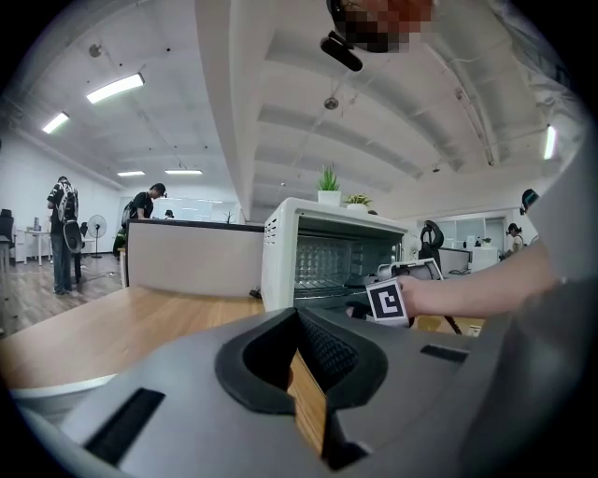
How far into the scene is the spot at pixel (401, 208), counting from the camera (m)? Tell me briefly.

4.44 m from the camera.

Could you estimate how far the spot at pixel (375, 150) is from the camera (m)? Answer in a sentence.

That's 3.10 m.

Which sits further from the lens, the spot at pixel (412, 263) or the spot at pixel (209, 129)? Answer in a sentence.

The spot at pixel (209, 129) is more distant.

